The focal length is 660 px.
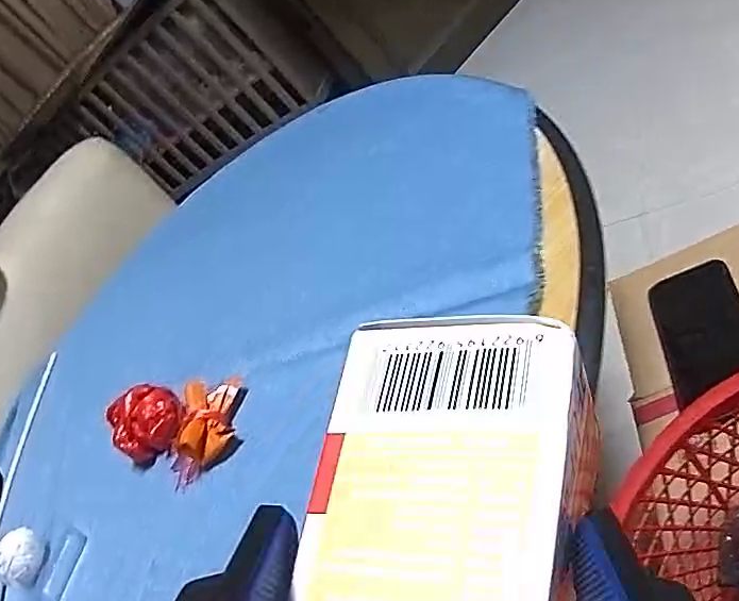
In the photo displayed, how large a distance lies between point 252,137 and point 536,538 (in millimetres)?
2552

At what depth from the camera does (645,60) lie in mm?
1578

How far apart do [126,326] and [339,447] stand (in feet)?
2.479

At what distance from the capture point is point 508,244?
0.407 m

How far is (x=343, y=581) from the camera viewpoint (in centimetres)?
9.7

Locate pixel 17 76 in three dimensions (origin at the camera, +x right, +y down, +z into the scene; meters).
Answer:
(-1.989, -1.276, 3.137)

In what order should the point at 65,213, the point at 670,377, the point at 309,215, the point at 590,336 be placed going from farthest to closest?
the point at 65,213 > the point at 309,215 > the point at 670,377 > the point at 590,336

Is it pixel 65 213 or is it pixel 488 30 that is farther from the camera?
pixel 488 30

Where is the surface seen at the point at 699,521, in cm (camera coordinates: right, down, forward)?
(18.6, 12.5, 32.2)

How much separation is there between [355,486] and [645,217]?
49.85 inches

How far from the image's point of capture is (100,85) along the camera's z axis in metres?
2.385

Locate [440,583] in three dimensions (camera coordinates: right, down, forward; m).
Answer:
(0.010, 0.042, 0.091)

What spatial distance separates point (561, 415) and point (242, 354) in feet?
1.522

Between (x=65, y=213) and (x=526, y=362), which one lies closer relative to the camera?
(x=526, y=362)

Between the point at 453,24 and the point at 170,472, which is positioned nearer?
the point at 170,472

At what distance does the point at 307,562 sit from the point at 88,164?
122.2 cm

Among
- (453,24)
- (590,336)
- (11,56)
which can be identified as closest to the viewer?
(590,336)

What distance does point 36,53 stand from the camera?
3.031 meters

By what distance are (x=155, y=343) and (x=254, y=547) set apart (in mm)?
636

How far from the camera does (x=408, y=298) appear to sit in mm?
440

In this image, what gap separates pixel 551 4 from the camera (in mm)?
2184

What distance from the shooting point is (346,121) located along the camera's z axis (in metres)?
0.746

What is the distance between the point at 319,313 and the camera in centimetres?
50.3
